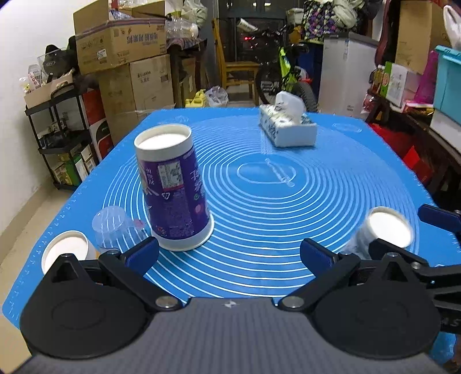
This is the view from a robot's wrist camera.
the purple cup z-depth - 0.191 meters.
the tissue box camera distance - 0.392 meters.
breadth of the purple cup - 0.059 meters.
